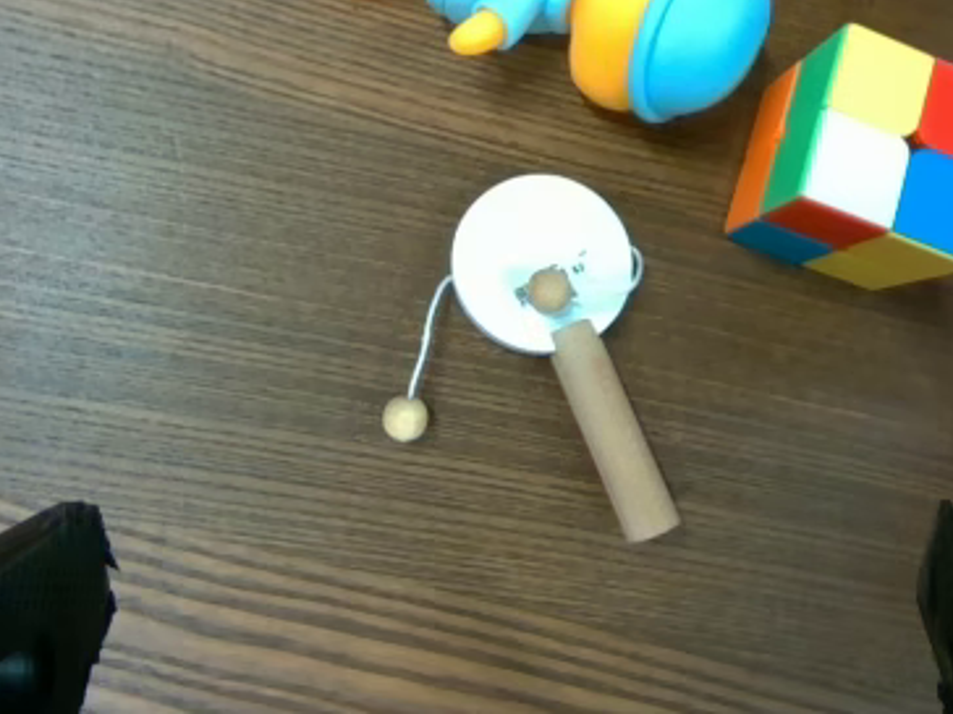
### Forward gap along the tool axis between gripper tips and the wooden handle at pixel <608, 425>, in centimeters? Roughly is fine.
Roughly 11 centimeters ahead of the tips.

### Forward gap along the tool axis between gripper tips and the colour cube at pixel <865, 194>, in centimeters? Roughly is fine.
Roughly 12 centimeters ahead of the tips.

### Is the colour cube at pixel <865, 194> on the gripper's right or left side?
Right, as far as I can tell.

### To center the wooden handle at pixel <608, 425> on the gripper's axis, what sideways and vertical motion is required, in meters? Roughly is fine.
The gripper should go 0.02 meters right and 0.07 meters down.

